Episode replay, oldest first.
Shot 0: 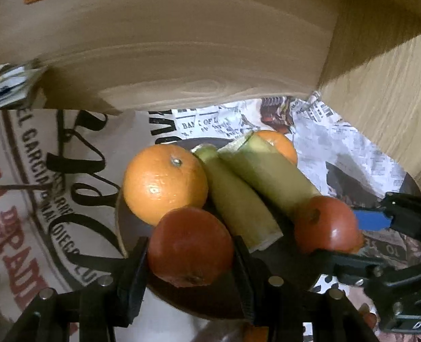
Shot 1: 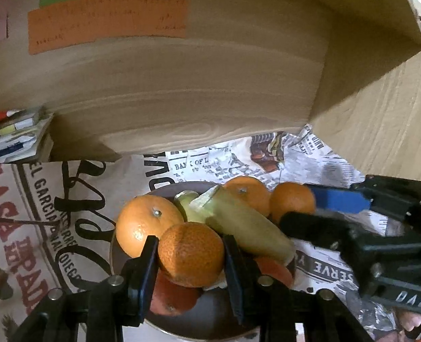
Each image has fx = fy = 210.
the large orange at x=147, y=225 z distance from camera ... 0.165 m
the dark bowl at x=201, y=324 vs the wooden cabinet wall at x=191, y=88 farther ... The wooden cabinet wall
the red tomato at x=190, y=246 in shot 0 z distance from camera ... 0.088 m
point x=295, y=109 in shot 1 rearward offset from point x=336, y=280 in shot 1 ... 0.220 m
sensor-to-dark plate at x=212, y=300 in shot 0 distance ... 0.119 m
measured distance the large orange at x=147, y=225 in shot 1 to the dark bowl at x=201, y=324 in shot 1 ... 0.099 m
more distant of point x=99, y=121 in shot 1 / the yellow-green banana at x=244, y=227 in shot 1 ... Point x=99, y=121 in shot 1
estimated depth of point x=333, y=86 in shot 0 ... 0.373 m
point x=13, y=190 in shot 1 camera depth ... 0.122 m
